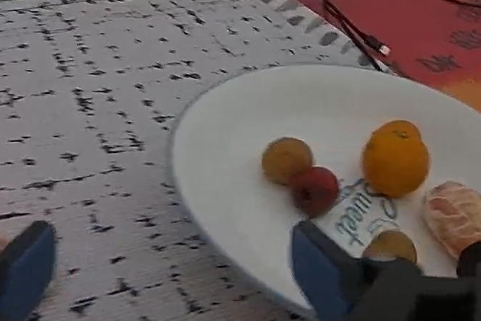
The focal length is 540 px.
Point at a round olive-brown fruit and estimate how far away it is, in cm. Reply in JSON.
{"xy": [287, 157], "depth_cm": 27.4}
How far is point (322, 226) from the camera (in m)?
0.258
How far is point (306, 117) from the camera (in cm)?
31.7
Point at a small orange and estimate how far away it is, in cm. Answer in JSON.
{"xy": [395, 157], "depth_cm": 26.6}
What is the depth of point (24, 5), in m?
0.490
